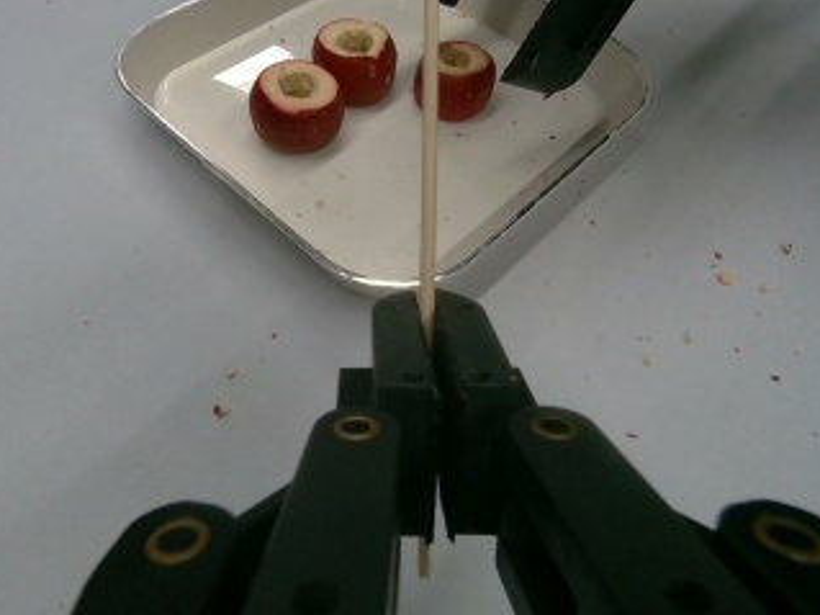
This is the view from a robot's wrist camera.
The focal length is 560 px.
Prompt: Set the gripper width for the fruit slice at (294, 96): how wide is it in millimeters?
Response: roughly 30 millimetres

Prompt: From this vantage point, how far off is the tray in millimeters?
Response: roughly 183 millimetres

